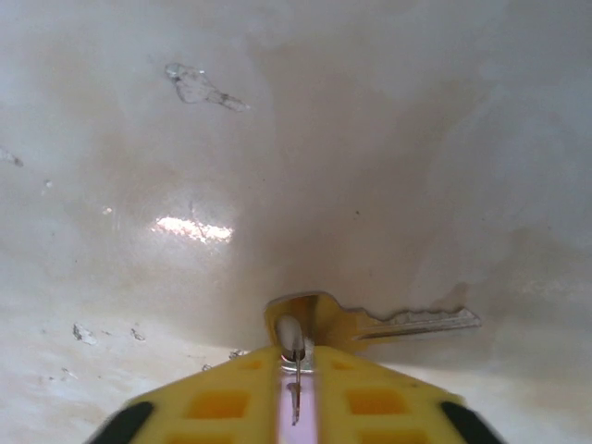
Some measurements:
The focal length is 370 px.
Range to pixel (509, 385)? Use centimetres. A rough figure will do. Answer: 10cm.
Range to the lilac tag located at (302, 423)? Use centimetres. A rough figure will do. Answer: 11cm.
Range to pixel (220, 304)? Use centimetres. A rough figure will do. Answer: 9cm.
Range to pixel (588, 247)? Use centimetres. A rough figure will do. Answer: 8cm.
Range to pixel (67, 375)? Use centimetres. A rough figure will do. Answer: 11cm.
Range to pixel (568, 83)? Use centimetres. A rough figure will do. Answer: 7cm.
